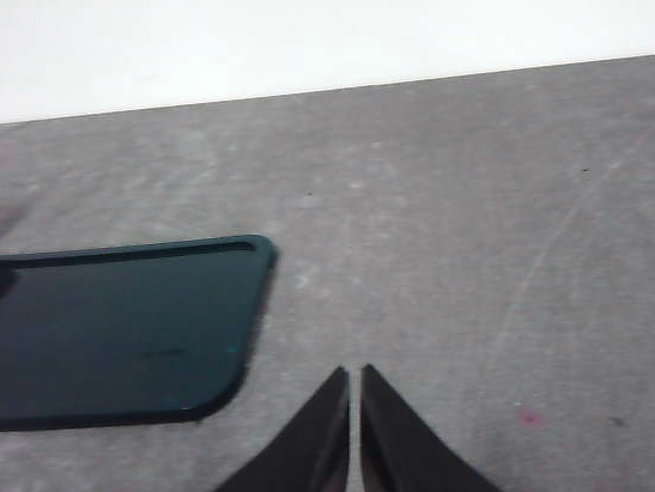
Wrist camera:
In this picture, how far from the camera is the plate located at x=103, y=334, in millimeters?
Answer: 333 millimeters
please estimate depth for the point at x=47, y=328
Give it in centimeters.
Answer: 34.8 centimeters
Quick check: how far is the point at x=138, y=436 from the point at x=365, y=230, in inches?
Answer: 8.1 inches
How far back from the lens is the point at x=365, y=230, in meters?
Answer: 0.399 meters
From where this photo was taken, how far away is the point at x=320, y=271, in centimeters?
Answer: 36.4 centimeters
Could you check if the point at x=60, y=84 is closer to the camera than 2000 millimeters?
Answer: yes
